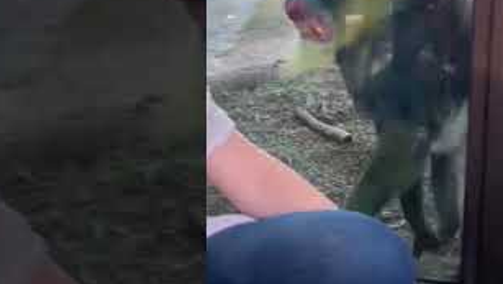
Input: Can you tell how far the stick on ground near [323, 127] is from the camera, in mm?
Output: 4073 mm or so.
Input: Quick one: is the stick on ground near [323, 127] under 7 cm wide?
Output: yes
